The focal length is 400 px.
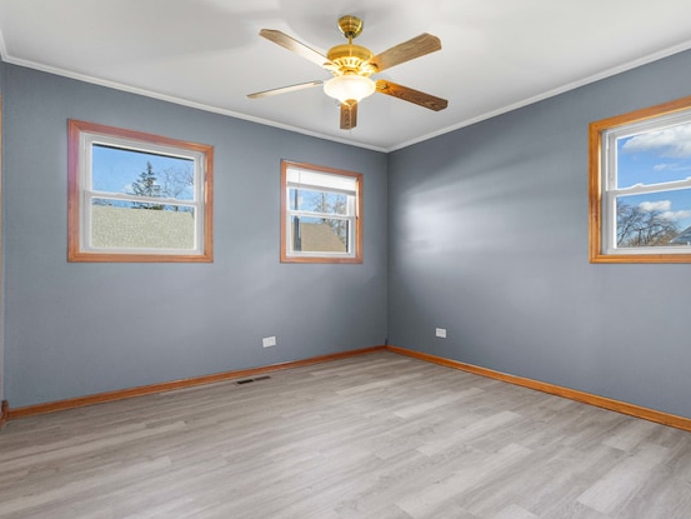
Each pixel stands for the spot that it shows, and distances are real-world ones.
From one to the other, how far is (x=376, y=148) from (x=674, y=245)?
3.39 meters

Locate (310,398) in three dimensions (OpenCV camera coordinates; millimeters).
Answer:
(-294, 1186, 3424)

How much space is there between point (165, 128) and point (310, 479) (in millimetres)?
3200

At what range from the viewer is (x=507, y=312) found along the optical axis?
3.82 m

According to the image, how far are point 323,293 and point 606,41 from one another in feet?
11.3

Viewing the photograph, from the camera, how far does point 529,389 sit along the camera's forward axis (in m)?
3.55

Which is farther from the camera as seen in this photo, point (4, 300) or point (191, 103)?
point (191, 103)

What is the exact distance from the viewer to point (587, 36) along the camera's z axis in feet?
8.58

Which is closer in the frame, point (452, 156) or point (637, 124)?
point (637, 124)

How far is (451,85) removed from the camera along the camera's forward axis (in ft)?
11.1

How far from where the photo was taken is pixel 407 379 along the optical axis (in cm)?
394

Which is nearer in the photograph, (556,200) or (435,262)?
(556,200)

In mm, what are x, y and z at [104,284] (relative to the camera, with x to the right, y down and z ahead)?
(-2005, 210, 3430)

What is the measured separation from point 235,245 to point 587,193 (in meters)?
3.25

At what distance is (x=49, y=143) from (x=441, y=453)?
364cm

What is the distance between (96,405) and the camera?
3.32m

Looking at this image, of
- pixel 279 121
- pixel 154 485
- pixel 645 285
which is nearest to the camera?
pixel 154 485

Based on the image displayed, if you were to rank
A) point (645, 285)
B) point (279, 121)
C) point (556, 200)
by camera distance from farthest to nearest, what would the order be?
1. point (279, 121)
2. point (556, 200)
3. point (645, 285)

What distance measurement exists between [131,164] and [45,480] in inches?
98.9

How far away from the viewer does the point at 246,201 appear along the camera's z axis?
4.17m

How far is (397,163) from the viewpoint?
5177mm

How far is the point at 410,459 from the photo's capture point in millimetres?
2325

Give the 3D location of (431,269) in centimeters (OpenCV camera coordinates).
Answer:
(102, 12, 466)
